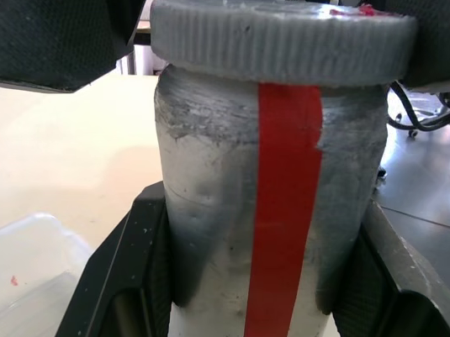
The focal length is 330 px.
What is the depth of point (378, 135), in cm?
6.0
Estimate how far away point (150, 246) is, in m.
0.07
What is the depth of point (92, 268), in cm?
6.3
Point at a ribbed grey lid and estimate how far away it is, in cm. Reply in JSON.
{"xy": [210, 49], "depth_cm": 5.4}
